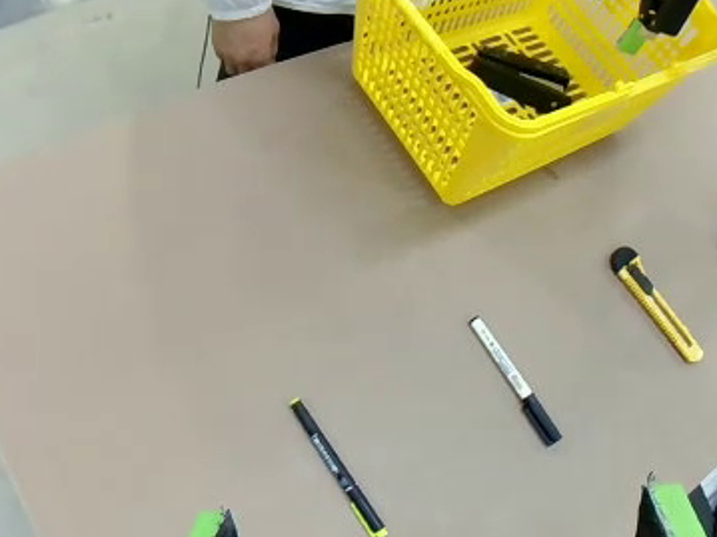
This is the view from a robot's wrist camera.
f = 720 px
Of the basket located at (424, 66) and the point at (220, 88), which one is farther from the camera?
point at (220, 88)
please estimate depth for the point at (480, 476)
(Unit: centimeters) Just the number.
60.3
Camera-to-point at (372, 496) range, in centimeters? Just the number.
57.6
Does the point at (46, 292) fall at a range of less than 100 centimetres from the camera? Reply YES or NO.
YES
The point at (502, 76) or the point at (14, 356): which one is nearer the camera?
point at (14, 356)
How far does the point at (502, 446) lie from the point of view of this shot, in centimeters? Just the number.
61.9
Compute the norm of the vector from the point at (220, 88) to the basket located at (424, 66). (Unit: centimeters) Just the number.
22.8
